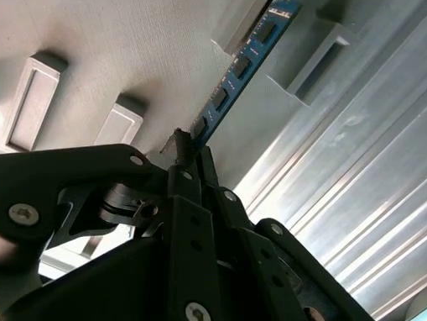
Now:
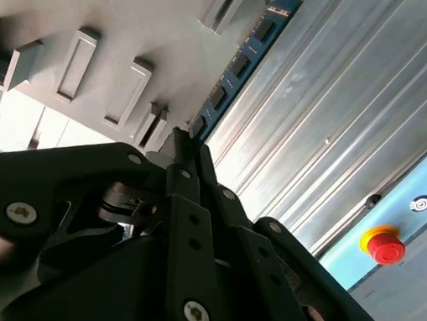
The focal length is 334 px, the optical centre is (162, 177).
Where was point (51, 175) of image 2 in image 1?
on the gripper
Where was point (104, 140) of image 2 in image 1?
hidden
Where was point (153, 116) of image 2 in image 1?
hidden
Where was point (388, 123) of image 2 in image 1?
out of view
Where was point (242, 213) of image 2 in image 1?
on the gripper
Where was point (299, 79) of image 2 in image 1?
[358, 122]
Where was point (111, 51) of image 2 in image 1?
[83, 86]
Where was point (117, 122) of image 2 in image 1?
hidden
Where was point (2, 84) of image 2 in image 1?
out of view
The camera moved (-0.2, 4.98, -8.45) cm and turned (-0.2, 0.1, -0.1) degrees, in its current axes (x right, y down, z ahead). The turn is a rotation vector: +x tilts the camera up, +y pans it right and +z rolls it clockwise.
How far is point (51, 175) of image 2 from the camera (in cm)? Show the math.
Match in image 1: it moves with the camera, so can't triangulate
Depth: about 9.1 cm
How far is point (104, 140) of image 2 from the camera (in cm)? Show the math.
Match in image 1: hidden, so can't triangulate
Depth: about 31.2 cm
